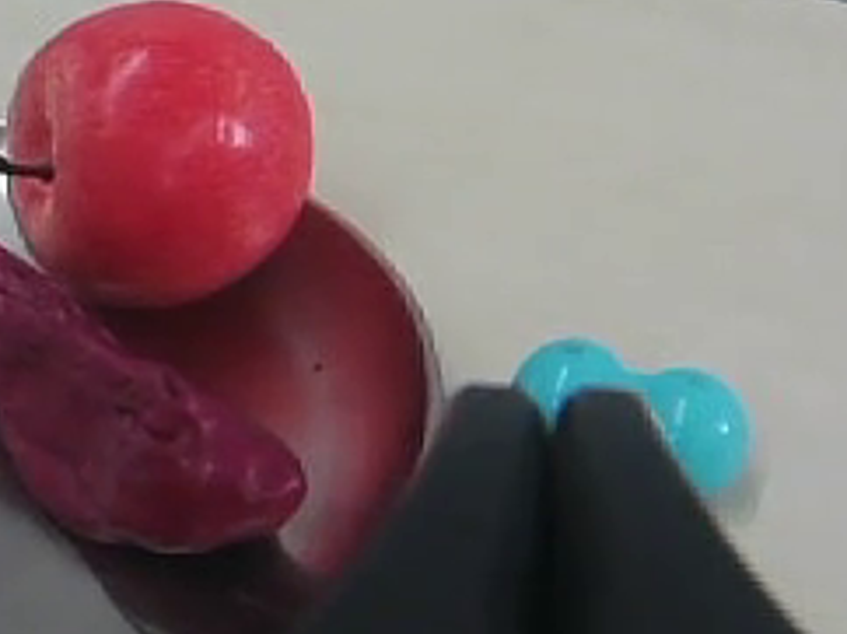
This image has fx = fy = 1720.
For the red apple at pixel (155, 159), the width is 3.1 inches.
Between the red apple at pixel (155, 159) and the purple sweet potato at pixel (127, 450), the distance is 3.2 inches.
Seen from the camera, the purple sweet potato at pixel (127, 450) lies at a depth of 14.9 inches.
